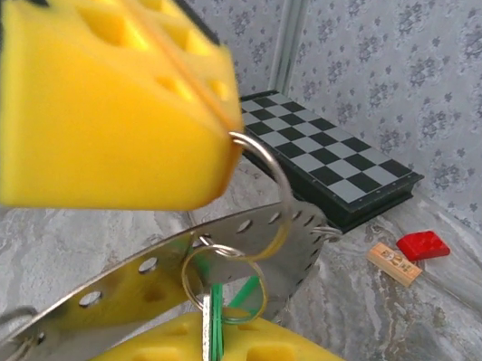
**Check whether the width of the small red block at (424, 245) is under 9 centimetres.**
Yes.

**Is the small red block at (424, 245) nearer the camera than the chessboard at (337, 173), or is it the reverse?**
I'd say the small red block.

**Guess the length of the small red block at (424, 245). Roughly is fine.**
It's about 6 centimetres long.

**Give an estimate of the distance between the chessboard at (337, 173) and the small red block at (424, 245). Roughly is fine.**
They're about 15 centimetres apart.

